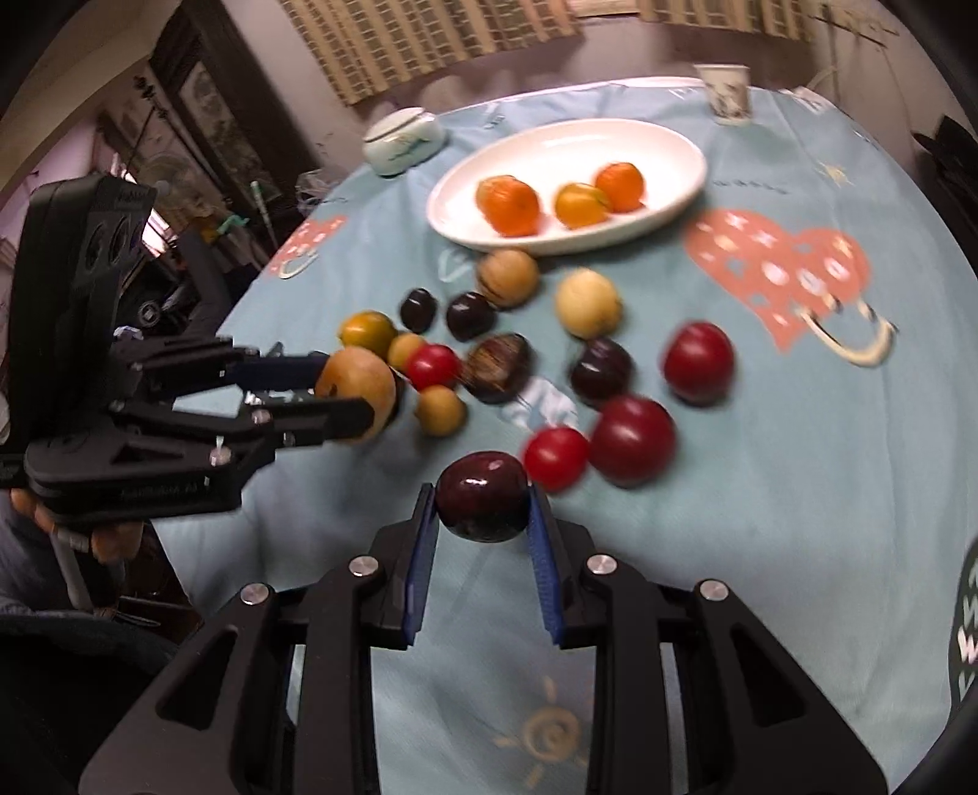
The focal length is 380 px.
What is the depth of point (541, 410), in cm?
20.2
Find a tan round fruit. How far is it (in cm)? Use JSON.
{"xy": [588, 302], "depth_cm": 19.2}
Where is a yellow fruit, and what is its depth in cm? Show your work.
Pixel: (439, 410)
Opposite edges: (429, 387), (452, 433)
Size in the image = √((452 - 429)² + (433 - 387)²) = 51 px
True size ≈ 2.9 cm
Depth = focal length · true size / size in the image = 380 · 2.9 / 51 = 21.6 cm
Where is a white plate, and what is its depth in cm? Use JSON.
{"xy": [551, 156], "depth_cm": 34.4}
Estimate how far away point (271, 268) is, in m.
0.485
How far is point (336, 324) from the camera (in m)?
0.322
